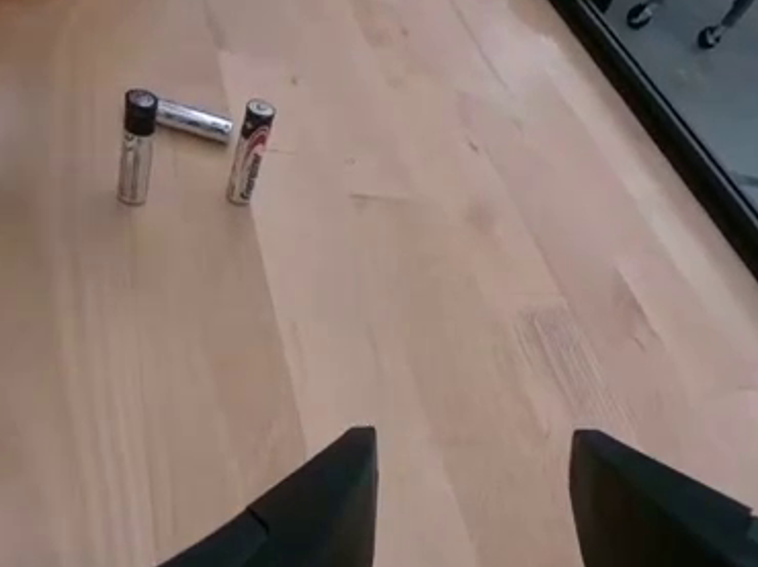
Does the silvery battery at (179, 115) appear somewhere other than left of the photo's centre? no
Facing the same way as the lens, would the small dark battery at (138, 101) be off to your left or right? left
